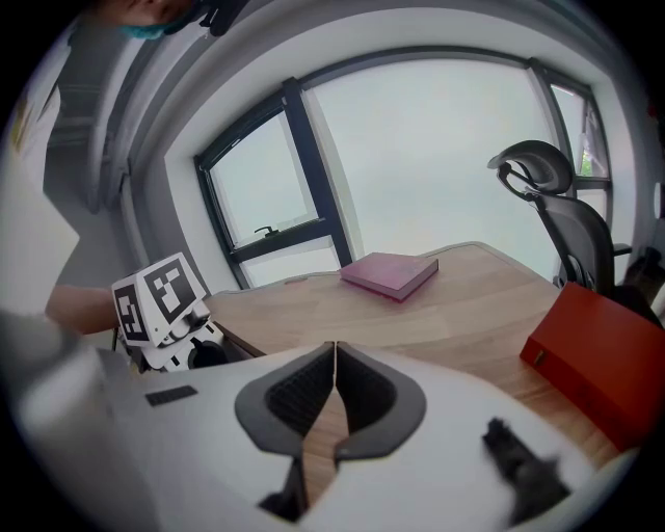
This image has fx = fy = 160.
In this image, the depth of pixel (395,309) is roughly two hundred eighty-eight millimetres.
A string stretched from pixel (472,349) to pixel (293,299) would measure four hundred forty-one millimetres.
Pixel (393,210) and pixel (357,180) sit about two hundred fifty-four millimetres from each other.
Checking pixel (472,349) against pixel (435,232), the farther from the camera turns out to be pixel (435,232).
